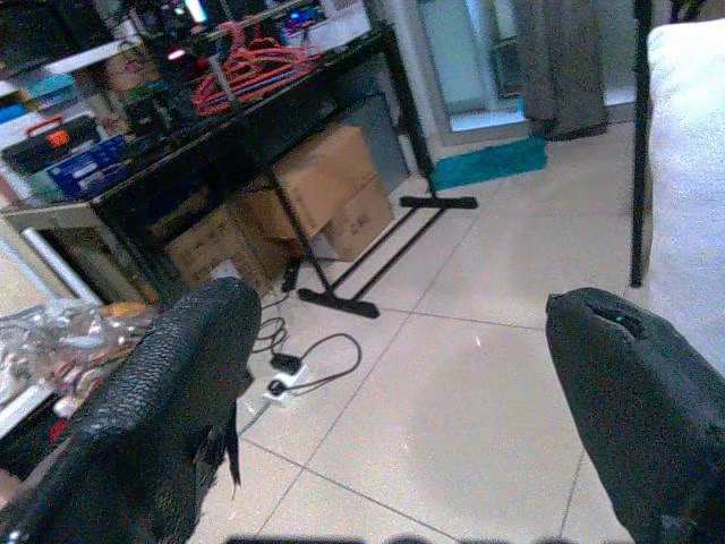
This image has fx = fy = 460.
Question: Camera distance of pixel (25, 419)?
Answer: approximately 126.6 centimetres

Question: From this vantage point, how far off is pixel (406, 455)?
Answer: approximately 102.3 centimetres

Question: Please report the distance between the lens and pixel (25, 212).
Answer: approximately 124.3 centimetres

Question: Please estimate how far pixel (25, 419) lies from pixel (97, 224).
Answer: approximately 64.6 centimetres

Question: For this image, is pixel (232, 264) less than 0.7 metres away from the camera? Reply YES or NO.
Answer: NO

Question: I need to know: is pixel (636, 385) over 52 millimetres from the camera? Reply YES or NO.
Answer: YES

